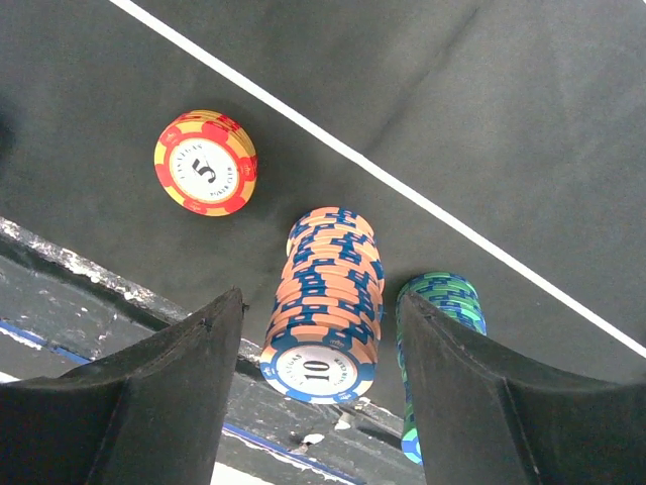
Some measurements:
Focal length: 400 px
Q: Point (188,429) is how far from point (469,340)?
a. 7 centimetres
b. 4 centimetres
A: a. 7 centimetres
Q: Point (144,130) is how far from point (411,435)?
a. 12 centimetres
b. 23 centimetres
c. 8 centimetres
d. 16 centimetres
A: d. 16 centimetres
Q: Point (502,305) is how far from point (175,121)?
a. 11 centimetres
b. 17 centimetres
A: b. 17 centimetres
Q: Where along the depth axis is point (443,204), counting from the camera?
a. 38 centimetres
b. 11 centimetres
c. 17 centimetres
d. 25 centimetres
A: c. 17 centimetres
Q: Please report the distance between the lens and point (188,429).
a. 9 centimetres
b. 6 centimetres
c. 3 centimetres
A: a. 9 centimetres
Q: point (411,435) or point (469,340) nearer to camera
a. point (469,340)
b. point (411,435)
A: a. point (469,340)
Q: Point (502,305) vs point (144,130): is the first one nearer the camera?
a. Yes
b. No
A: b. No
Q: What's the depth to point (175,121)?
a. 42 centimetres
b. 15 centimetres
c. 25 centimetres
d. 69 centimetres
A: b. 15 centimetres
